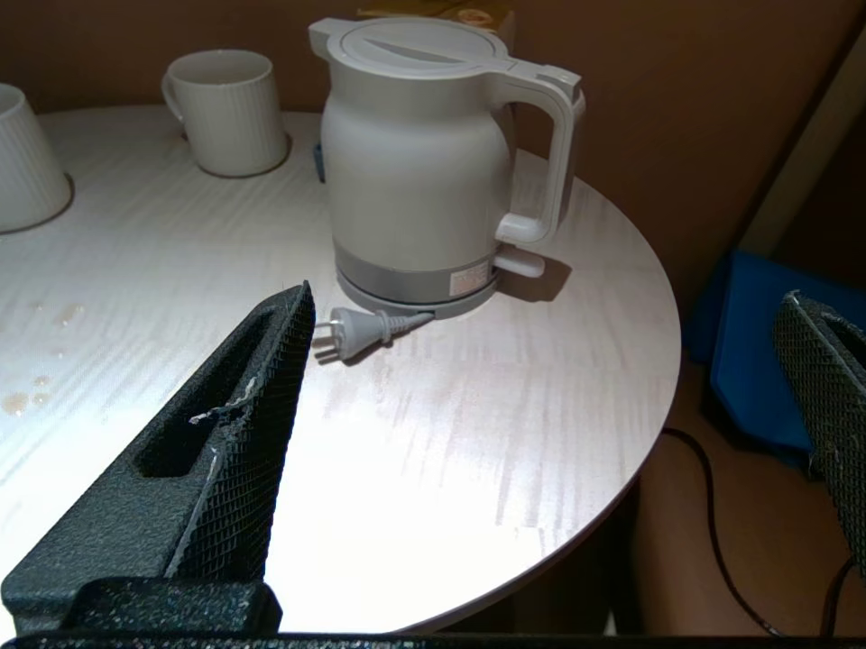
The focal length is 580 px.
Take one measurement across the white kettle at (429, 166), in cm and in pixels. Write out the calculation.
True span ≈ 16.9 cm
Edges: (325, 168), (572, 165)
Span in the image = sqrt((572 - 325)^2 + (168 - 165)^2) = 247 px
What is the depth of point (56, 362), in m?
0.402
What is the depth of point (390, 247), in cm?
40.4
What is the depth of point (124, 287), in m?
0.459
